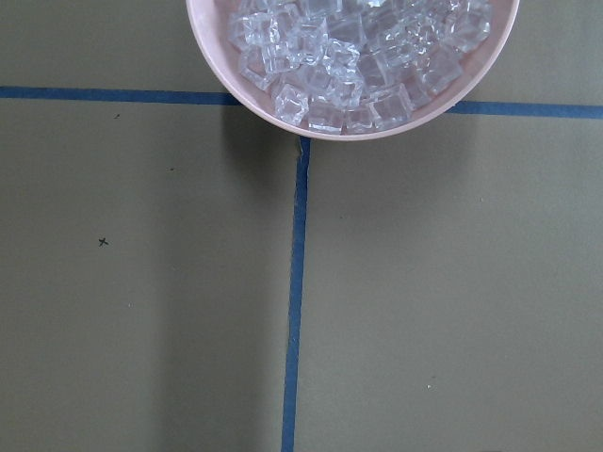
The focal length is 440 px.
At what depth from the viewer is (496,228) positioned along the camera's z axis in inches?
13.97

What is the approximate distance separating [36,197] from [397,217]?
1.013 ft

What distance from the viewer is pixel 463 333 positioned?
0.357 metres

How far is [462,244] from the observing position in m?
0.356

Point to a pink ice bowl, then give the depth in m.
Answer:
(354, 56), 0.297 m

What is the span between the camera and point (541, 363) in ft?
1.162

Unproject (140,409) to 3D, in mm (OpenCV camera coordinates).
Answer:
(-138, 158, 372)

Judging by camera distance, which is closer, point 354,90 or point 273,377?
point 354,90

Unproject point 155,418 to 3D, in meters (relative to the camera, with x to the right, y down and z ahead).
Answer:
(-0.125, 0.166, 0.372)

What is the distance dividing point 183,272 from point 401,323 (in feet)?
0.616

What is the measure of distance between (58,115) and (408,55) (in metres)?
0.293

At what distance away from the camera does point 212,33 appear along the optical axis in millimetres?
286

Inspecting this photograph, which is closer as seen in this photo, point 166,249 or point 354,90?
point 354,90

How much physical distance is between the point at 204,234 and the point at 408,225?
17.0cm

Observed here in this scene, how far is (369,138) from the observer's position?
26.5 centimetres

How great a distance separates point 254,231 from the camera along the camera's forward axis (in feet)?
1.199

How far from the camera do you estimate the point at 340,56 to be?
0.975ft
